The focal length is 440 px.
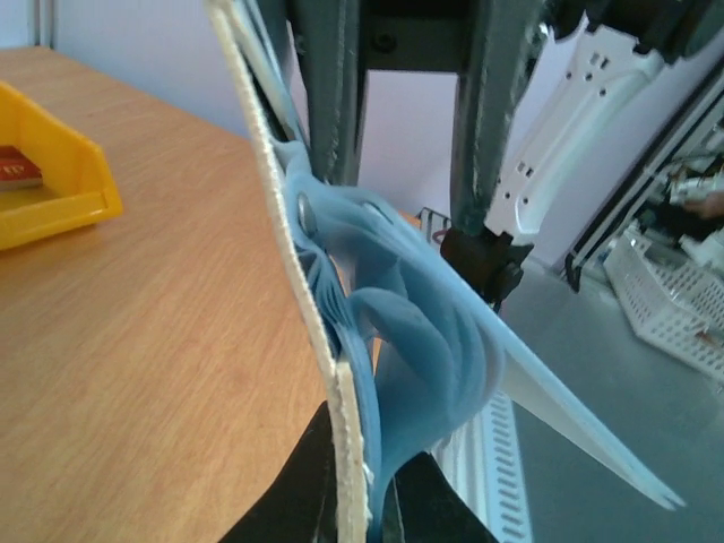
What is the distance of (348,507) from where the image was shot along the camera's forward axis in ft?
0.204

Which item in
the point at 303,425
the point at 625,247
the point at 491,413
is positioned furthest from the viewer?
the point at 625,247

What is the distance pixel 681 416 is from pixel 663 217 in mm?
1020

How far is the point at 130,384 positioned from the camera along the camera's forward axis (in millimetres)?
334

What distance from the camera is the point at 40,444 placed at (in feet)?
0.917

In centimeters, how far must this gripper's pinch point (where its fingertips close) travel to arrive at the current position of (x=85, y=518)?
25.6

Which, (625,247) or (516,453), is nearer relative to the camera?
(516,453)

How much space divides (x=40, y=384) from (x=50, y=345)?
3.5 cm

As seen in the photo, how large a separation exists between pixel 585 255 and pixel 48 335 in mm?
787

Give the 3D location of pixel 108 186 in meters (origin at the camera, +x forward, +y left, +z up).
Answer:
(0.430, 0.245, 0.080)

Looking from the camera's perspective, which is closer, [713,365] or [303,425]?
[303,425]

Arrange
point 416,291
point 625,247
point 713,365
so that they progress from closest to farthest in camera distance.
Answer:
point 416,291, point 713,365, point 625,247

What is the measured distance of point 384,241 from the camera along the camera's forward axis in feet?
0.268

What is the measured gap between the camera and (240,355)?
0.396m

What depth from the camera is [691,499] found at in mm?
472

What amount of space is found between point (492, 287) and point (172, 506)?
346 millimetres

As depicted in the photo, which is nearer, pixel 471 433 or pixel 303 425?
pixel 303 425

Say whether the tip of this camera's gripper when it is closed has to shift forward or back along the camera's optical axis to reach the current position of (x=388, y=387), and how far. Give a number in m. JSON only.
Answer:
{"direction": "back", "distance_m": 0.018}

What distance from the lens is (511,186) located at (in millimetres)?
428

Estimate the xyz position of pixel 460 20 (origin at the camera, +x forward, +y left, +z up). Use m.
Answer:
(0.128, -0.030, 0.072)

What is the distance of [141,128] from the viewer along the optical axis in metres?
0.644

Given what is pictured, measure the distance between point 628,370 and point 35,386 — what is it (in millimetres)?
699

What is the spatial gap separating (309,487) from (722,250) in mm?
1490

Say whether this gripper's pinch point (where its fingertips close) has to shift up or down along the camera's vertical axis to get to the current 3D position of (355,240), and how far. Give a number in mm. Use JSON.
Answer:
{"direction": "up", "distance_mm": 39}

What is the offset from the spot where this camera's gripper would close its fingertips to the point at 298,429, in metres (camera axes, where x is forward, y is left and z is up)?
(0.266, 0.050, -0.098)

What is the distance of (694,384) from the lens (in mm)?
678

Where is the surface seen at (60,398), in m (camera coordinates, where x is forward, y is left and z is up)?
(0.305, 0.208, -0.091)
